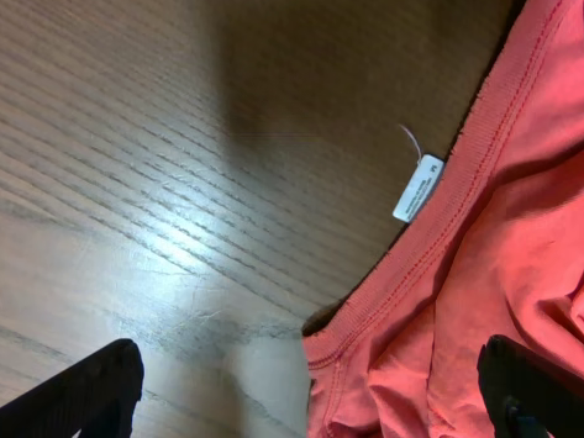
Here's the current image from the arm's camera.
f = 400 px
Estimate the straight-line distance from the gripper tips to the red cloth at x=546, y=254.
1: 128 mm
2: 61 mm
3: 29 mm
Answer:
1: 128 mm
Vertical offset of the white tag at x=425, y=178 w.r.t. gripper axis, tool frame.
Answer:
up 8 mm
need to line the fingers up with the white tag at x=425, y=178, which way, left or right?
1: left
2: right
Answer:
2: right
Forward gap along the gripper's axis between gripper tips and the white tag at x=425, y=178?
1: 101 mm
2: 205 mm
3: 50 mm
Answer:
1: 101 mm
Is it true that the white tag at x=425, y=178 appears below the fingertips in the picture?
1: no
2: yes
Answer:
1: no
